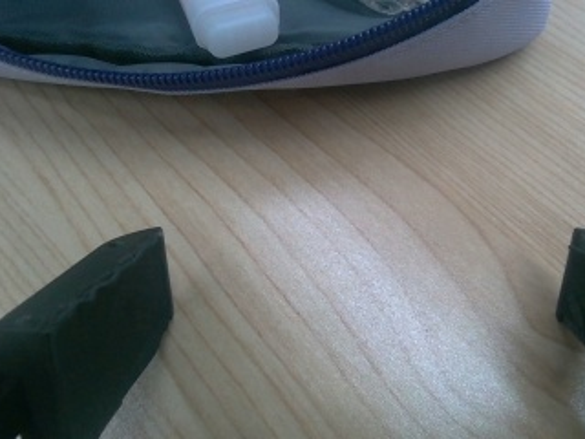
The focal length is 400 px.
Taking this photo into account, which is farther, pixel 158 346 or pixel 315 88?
pixel 315 88

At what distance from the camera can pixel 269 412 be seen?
87 millimetres

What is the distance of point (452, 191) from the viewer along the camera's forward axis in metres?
0.107

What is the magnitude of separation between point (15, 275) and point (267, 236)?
0.213ft

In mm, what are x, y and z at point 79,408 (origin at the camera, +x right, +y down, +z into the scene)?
(-29, 26, 56)

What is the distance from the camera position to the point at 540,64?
126mm

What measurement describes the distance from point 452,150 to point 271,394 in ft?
0.270

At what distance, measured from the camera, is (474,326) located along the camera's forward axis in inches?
3.57

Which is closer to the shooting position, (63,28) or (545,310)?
(545,310)

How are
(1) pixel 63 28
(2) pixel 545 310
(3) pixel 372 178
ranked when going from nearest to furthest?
1. (2) pixel 545 310
2. (3) pixel 372 178
3. (1) pixel 63 28

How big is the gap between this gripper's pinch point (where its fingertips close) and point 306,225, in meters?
0.017

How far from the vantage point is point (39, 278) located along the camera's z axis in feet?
0.349

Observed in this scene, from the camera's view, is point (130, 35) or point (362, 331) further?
point (130, 35)

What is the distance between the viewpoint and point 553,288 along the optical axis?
93 mm

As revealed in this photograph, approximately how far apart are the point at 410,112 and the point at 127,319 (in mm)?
97

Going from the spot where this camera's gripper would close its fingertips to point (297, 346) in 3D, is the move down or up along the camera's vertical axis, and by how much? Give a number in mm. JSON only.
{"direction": "down", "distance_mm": 21}

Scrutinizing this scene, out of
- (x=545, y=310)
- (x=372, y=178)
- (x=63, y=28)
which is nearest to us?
(x=545, y=310)

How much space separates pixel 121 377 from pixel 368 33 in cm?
8.8

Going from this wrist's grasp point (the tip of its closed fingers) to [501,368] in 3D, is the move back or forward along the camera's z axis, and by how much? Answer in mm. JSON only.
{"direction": "back", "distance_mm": 25}

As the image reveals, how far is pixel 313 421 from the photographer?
0.085m

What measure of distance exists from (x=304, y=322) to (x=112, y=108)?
0.302ft

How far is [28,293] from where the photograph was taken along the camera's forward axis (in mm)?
105

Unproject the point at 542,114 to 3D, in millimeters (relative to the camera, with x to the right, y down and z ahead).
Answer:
(78, -33, 117)

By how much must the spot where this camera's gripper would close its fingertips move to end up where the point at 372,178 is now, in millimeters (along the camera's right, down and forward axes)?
(4, -20, 0)

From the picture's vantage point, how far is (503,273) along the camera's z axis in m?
0.096

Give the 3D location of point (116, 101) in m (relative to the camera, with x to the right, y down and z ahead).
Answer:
(-0.056, -0.038, 0.132)

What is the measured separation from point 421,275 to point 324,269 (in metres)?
0.024
